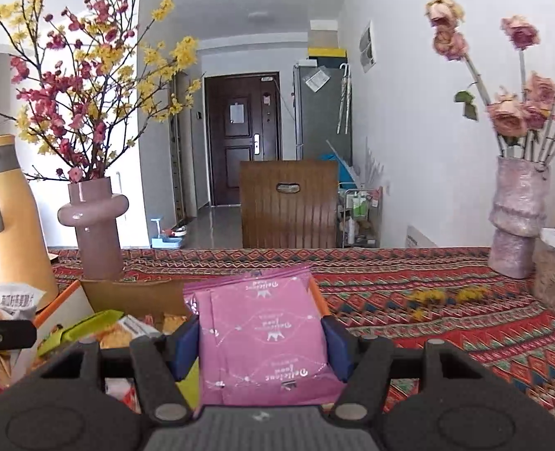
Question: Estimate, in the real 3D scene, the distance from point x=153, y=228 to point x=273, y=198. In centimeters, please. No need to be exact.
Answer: Straight line: 211 cm.

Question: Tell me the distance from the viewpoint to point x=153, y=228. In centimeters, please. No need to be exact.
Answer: Depth: 293 cm.

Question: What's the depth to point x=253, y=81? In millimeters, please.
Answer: Approximately 4382 mm.

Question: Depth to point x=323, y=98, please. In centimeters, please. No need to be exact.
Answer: Roughly 286 cm.

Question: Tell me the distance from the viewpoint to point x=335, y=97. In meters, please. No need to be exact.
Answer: I'd estimate 2.85 m.

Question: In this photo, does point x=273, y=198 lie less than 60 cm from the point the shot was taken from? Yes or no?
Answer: No.

